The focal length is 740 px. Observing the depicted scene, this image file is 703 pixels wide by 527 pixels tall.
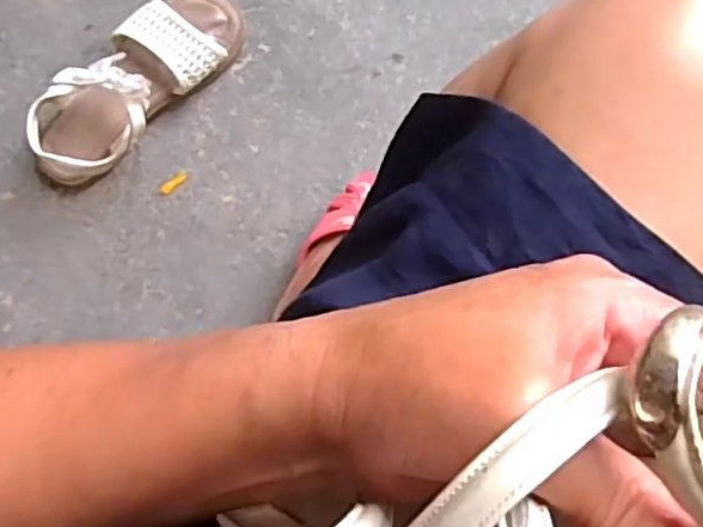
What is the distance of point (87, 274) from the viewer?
0.70m

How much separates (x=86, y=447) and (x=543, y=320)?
0.422ft

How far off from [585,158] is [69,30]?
0.60 meters

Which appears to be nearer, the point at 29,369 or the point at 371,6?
the point at 29,369

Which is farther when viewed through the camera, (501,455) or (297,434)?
(297,434)

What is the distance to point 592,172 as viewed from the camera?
10.69 inches

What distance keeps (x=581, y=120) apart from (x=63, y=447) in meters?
0.21

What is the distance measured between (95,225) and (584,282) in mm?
595

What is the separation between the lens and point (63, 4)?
2.301 ft

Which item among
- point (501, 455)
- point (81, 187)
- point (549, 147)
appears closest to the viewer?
point (501, 455)

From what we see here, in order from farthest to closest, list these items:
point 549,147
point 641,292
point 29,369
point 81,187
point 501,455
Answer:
1. point 81,187
2. point 549,147
3. point 29,369
4. point 641,292
5. point 501,455

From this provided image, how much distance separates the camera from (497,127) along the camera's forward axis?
11.68 inches

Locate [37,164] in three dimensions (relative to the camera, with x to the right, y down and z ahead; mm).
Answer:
(-297, -96, 688)

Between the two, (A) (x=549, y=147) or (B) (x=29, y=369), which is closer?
(B) (x=29, y=369)

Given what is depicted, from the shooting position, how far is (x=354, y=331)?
0.627 ft

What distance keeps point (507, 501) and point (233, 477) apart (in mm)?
86

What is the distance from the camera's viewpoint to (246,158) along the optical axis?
0.70 metres

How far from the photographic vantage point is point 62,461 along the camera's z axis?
8.42 inches

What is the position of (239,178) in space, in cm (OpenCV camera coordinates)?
(-10.6, -8.3, 69.6)

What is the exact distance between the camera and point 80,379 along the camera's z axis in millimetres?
221

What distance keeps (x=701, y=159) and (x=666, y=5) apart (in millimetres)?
60

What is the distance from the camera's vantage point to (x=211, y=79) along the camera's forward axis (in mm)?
684

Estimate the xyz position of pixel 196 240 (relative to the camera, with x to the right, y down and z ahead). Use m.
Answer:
(-0.143, -0.024, 0.685)
